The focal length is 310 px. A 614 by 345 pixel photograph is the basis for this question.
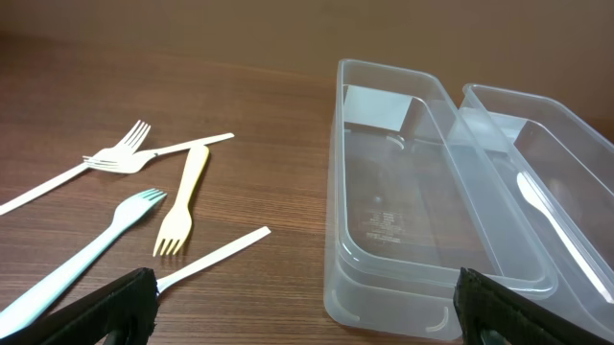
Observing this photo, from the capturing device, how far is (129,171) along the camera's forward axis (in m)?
0.328

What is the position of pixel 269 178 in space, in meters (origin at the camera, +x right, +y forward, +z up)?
(-0.044, 0.356, -0.006)

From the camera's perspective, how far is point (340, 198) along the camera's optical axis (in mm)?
204

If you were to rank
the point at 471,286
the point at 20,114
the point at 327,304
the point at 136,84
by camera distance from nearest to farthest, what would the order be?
the point at 471,286, the point at 327,304, the point at 20,114, the point at 136,84

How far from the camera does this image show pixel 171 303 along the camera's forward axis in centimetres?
23.4

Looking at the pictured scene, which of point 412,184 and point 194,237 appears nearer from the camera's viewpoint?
point 194,237

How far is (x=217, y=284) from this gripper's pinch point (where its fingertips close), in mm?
180

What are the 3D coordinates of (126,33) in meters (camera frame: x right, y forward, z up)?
(-0.327, 0.556, 0.254)

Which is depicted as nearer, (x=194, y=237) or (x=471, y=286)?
(x=471, y=286)

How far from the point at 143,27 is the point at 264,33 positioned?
0.216 metres

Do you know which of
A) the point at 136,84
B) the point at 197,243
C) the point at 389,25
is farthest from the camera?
the point at 389,25

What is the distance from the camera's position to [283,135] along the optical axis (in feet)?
1.396

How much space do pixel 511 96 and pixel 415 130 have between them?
12.8 centimetres

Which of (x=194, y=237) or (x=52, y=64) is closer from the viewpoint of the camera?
(x=194, y=237)

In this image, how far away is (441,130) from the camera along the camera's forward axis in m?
0.374

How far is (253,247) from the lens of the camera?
0.283m

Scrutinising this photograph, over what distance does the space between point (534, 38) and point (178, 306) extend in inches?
26.81

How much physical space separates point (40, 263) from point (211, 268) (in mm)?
130

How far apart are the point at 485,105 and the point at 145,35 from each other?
574mm

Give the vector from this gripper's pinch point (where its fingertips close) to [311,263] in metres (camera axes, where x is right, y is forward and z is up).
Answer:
(0.004, 0.184, -0.047)

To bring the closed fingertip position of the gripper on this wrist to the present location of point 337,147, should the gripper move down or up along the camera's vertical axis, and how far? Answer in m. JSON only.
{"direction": "up", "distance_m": 0.055}

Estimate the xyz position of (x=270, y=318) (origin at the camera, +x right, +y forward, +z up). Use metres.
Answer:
(-0.028, 0.236, -0.111)

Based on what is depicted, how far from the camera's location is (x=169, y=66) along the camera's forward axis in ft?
1.761

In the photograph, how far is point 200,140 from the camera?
0.388 m

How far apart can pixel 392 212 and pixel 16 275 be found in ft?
1.094

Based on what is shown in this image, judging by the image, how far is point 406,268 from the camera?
0.174 metres

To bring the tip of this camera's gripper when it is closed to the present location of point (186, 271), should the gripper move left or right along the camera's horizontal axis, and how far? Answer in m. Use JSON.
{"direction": "left", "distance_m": 0.098}
